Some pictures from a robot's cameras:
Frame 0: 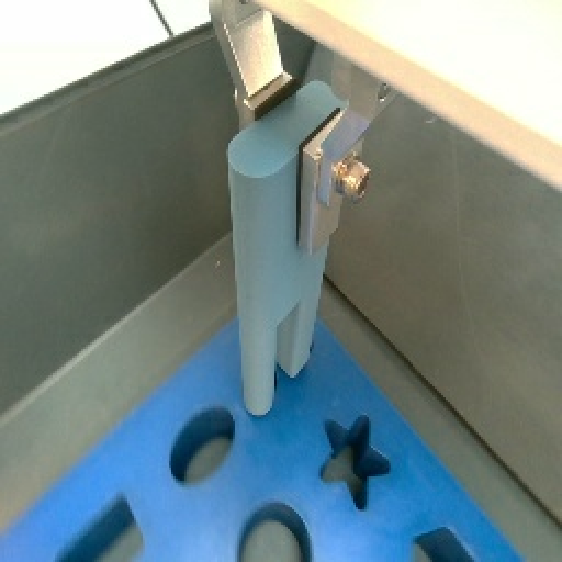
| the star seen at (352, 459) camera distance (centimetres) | 26.9 |
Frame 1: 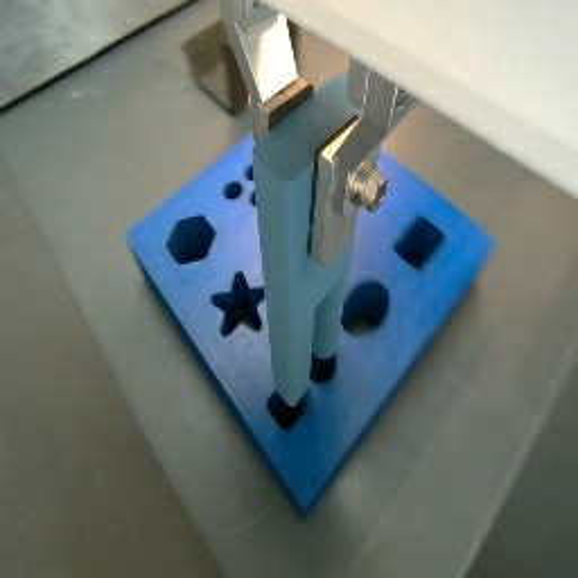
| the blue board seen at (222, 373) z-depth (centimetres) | 25.7 |
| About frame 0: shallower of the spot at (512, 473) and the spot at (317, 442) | spot at (317, 442) |
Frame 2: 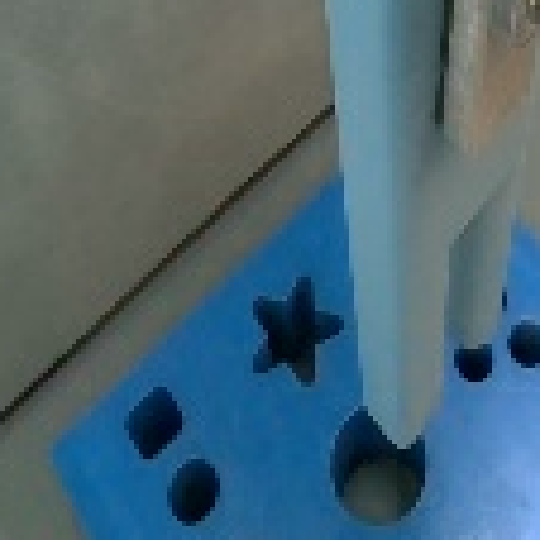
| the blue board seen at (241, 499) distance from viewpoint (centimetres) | 34.4 |
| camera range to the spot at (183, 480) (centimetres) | 36.0 |
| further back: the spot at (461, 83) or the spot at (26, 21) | spot at (26, 21) |
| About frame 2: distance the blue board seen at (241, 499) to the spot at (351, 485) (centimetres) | 6.6 |
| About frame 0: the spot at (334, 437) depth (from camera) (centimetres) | 24.7 |
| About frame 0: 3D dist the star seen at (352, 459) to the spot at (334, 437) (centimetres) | 3.5 |
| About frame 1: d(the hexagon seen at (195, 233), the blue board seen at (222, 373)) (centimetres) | 12.2 |
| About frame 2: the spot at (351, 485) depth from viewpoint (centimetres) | 38.3 |
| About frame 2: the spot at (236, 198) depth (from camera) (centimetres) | 47.5 |
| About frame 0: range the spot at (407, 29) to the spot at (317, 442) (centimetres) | 19.8 |
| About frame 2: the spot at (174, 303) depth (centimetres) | 45.2 |
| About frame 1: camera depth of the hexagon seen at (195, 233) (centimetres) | 33.5 |
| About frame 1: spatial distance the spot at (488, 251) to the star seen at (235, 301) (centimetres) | 21.6 |
